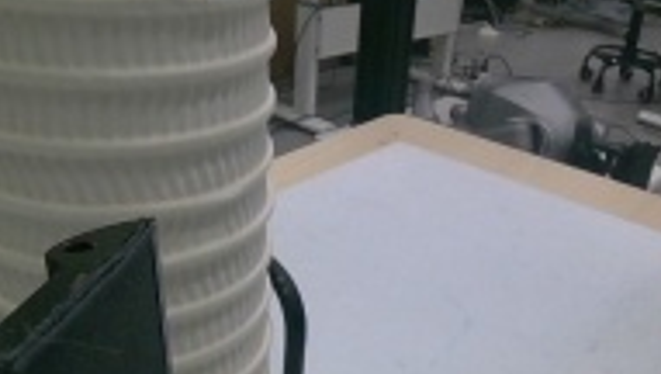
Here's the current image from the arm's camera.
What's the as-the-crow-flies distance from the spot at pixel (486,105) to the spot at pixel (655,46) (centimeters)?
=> 201
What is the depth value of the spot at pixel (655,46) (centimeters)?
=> 372
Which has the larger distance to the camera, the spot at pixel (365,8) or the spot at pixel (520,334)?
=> spot at pixel (365,8)
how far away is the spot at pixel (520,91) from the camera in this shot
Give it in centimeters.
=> 216
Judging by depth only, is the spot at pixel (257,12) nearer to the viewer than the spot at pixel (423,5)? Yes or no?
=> Yes.
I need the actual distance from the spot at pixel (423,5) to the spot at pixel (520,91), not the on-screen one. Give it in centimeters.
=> 65
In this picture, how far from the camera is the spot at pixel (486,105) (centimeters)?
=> 216
